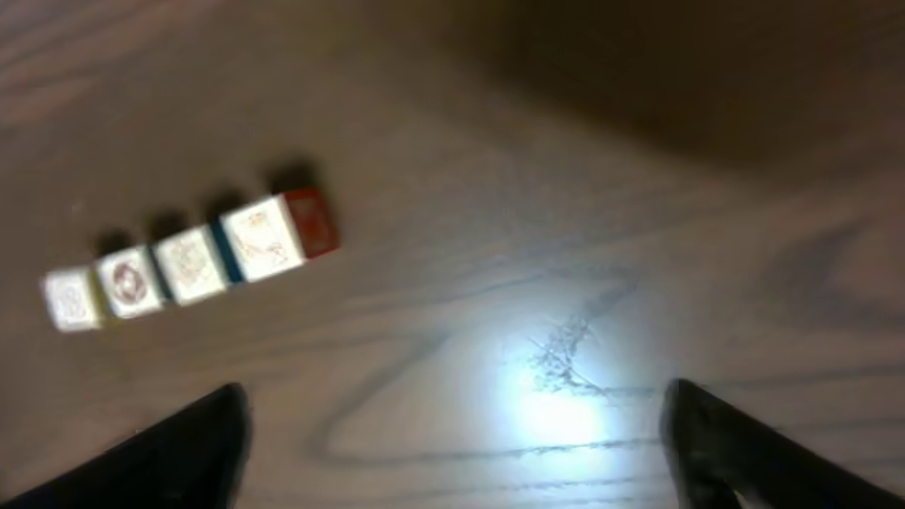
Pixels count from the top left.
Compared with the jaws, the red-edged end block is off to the left.
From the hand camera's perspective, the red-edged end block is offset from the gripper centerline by 0.3 in up.
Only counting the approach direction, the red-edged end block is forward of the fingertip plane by 4.6 in.
